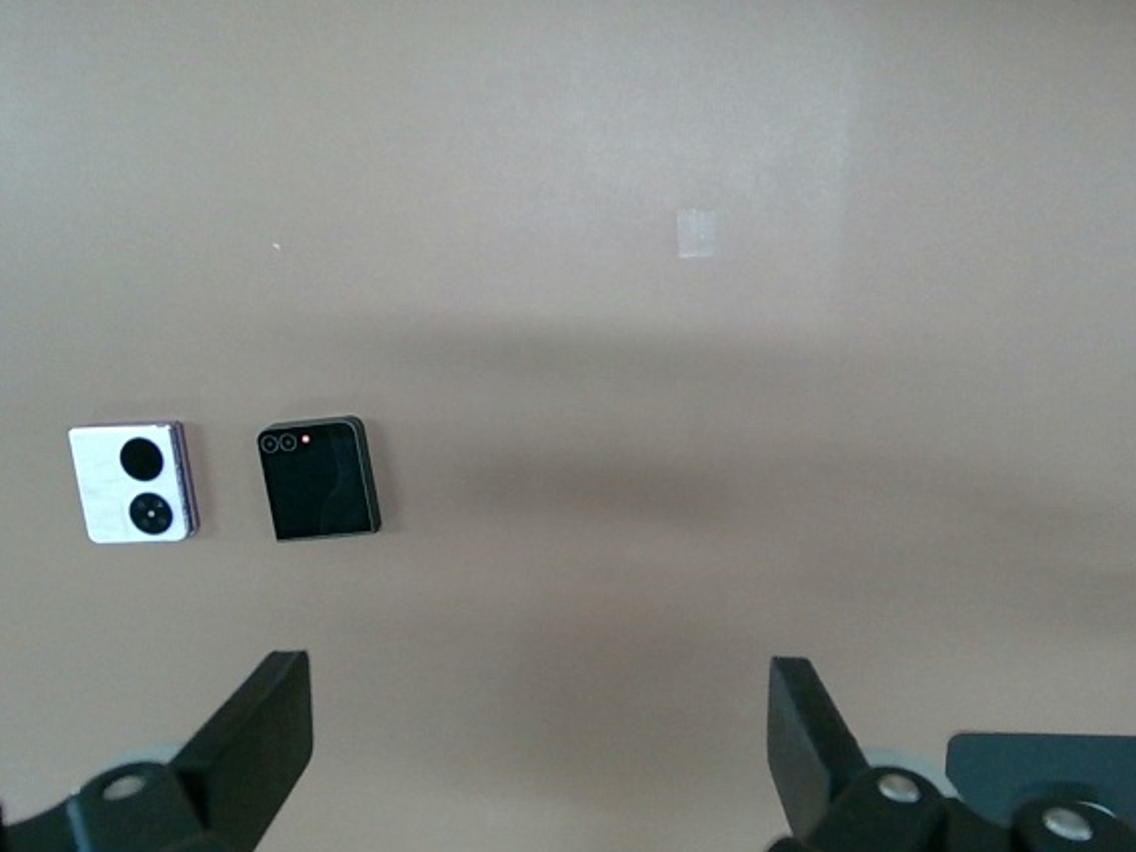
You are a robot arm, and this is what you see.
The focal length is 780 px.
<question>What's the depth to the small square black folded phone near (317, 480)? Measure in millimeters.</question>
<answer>Approximately 537mm.</answer>
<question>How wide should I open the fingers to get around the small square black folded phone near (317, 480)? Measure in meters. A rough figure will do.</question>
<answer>0.08m</answer>
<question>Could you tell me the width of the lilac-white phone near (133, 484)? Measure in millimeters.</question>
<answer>I'd estimate 79mm.</answer>
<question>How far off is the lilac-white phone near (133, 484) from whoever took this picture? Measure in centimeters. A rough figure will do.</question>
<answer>54cm or so.</answer>
